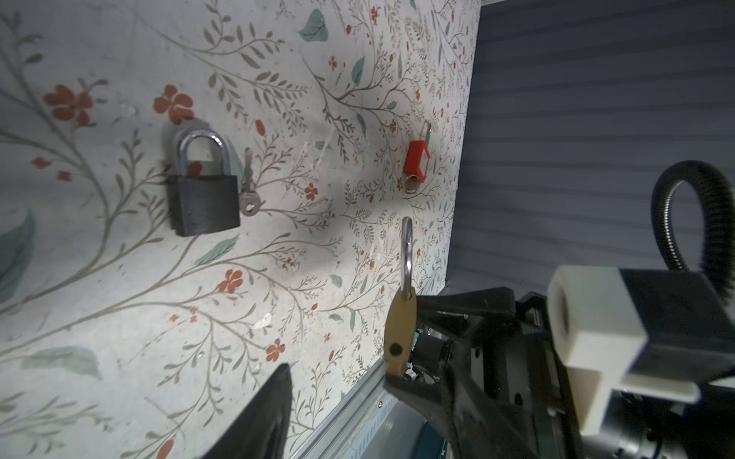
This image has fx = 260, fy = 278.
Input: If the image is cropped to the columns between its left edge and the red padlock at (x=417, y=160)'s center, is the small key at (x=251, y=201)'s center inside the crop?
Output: Yes
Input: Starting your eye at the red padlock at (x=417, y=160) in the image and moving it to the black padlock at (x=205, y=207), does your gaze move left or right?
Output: Left
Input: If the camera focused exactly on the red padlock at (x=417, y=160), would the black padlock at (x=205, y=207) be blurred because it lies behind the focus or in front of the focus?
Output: In front of the focus
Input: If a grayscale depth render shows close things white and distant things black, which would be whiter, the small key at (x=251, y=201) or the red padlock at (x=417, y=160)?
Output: The small key
